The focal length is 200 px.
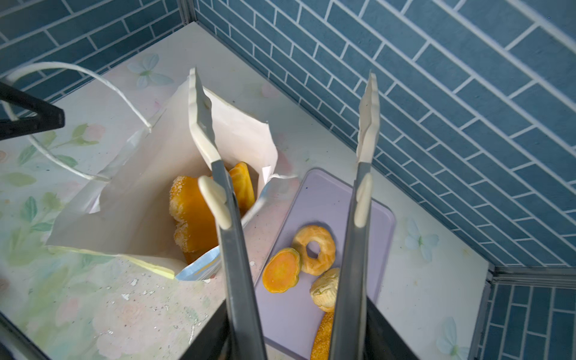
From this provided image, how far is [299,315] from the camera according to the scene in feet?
1.421

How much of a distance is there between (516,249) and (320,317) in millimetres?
533

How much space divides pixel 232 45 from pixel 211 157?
684 mm

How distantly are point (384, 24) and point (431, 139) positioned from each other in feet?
0.799

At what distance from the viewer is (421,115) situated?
42.8 centimetres

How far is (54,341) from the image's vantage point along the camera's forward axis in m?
0.347

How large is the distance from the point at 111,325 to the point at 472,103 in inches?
29.58

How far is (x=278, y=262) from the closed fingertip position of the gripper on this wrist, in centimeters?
32.8

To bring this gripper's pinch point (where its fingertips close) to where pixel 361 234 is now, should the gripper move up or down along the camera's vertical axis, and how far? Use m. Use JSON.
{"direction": "up", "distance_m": 0.034}

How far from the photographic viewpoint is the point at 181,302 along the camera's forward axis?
40.0 cm

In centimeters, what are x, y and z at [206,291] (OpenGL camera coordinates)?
(-17.7, -19.6, -41.4)

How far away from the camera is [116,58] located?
56.1 cm

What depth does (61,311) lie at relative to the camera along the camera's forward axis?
360mm

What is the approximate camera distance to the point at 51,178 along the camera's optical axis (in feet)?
1.378

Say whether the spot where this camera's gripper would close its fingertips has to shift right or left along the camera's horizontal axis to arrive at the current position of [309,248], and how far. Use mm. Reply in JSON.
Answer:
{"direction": "right", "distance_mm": 39}

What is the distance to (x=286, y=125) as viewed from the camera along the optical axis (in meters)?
0.575

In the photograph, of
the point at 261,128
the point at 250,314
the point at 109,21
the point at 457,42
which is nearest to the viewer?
the point at 250,314

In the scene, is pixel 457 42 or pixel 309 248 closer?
pixel 457 42

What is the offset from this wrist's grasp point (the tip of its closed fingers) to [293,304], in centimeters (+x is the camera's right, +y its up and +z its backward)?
(0.2, -18.2, -34.3)

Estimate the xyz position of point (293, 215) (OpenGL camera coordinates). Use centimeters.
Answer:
(0.2, -6.3, -49.8)

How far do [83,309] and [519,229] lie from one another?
0.928 m

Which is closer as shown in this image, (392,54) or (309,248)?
(392,54)

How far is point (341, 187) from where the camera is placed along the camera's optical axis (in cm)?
55.1

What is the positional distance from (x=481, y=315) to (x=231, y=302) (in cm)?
77.1

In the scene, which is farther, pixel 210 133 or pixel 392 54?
pixel 392 54

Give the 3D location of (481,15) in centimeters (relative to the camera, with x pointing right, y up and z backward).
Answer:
(26.4, 22.8, -28.5)

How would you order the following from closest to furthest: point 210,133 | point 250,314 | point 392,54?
point 250,314 < point 210,133 < point 392,54
